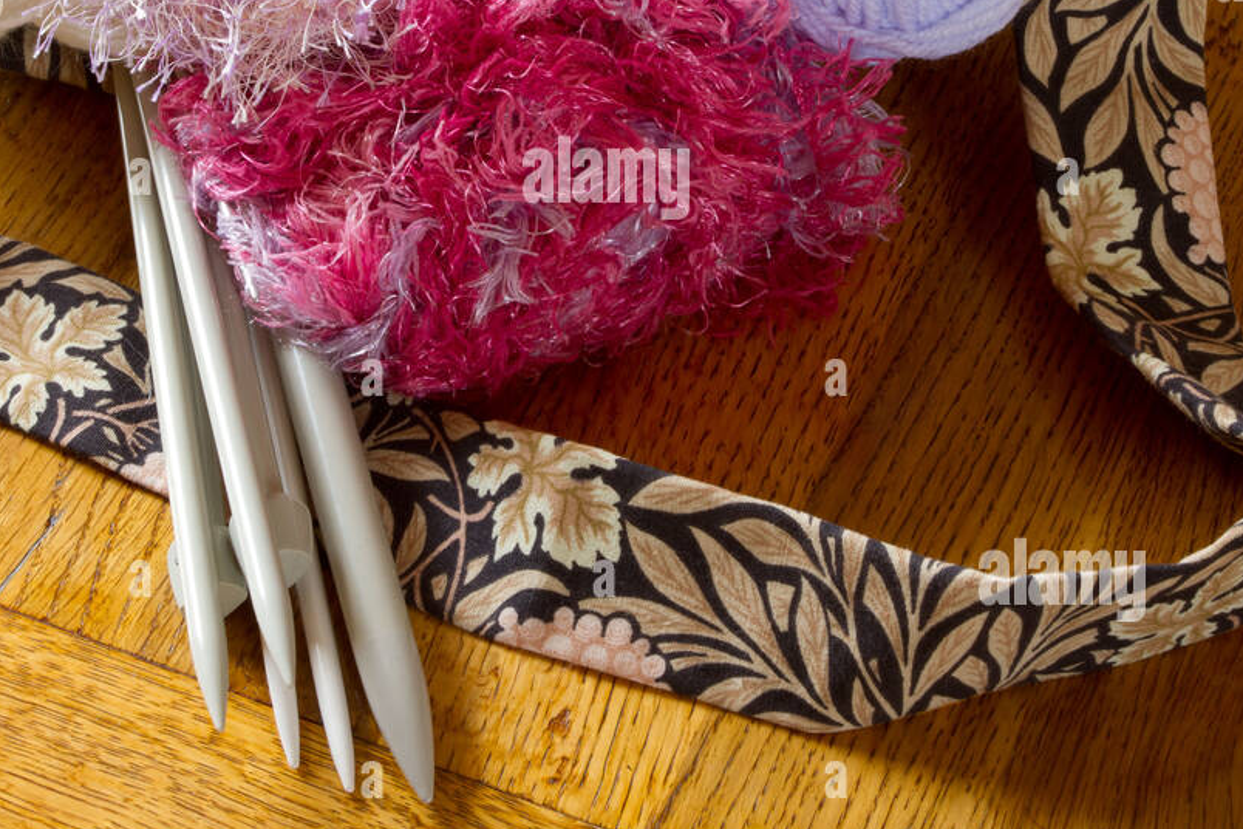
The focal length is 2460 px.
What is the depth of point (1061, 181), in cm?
50.0
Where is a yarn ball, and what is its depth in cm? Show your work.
Position in the image: (552, 152)
Edge pixels: (215, 229), (885, 73)
Apparent size = √((885 - 215)² + (229 - 73)²) = 688 px
Actual size ≈ 12.7 cm
Distance = focal length · actual size / apparent size = 2460 · 12.7 / 688 = 45.4 cm
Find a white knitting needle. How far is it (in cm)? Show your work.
Position in the image: (178, 419)
Edge pixels: (118, 68), (221, 727)
Apparent size = √((221 - 118)² + (727 - 68)²) = 667 px
Actual size ≈ 12.5 cm
Distance = focal length · actual size / apparent size = 2460 · 12.5 / 667 = 46.1 cm
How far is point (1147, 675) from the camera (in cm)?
47.2
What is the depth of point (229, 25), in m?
0.45
